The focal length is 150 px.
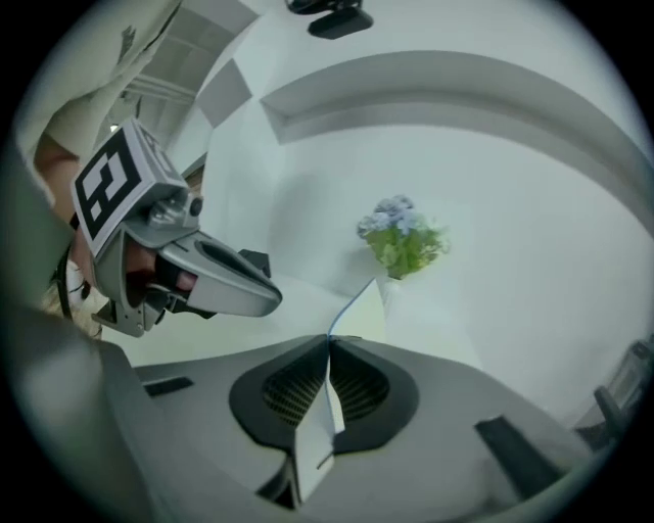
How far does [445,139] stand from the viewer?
303 millimetres

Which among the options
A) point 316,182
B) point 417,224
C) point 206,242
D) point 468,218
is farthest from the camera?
point 316,182

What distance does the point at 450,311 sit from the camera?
356 millimetres

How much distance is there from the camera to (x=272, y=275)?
0.634 m

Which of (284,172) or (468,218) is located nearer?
(468,218)

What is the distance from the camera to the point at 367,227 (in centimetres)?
27.4

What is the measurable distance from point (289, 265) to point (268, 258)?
0.113m

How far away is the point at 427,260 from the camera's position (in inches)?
11.00

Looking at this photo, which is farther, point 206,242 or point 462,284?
point 462,284

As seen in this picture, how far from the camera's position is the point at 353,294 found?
0.493 metres

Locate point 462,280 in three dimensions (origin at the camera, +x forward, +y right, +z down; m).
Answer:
(0.336, 0.361, 0.054)

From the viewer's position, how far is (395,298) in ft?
1.049

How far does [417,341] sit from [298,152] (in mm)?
730

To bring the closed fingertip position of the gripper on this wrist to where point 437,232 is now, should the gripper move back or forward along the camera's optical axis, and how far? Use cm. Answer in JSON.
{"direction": "forward", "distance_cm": 14.7}

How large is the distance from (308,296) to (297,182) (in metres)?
0.427

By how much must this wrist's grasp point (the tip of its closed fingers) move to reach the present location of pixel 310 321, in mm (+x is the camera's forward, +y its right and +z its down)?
(246, -35, 92)

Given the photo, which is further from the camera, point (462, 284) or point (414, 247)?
point (462, 284)

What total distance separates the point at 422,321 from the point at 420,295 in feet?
0.242

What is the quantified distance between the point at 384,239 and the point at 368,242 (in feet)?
0.103

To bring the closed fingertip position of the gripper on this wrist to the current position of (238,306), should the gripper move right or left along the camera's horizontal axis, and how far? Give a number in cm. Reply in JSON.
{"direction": "left", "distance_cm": 6.3}

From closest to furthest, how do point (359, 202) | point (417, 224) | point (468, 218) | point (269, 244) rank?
point (417, 224) < point (468, 218) < point (359, 202) < point (269, 244)

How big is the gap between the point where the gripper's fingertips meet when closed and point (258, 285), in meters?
0.062

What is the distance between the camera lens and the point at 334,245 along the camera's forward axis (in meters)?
0.507

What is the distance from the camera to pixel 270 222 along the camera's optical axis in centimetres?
64.3

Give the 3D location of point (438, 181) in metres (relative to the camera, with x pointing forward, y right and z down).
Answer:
(0.336, 0.298, -0.213)

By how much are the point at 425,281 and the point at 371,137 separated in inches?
18.37

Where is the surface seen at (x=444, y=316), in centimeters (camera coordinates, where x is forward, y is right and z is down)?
(36.5, 33.0, 15.9)
